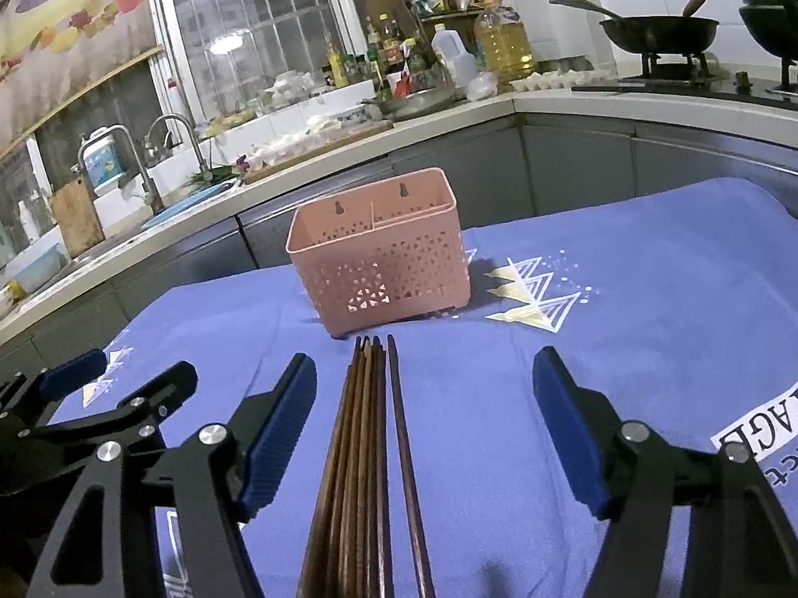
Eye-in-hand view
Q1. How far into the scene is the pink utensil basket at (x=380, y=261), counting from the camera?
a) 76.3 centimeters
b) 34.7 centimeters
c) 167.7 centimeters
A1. b

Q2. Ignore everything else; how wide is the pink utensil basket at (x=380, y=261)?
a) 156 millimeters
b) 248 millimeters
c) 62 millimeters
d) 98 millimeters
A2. a

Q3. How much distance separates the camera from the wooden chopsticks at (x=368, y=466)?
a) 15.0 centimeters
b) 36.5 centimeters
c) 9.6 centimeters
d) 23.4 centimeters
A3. d

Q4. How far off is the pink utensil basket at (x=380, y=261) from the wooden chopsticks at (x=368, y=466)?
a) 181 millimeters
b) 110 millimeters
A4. a

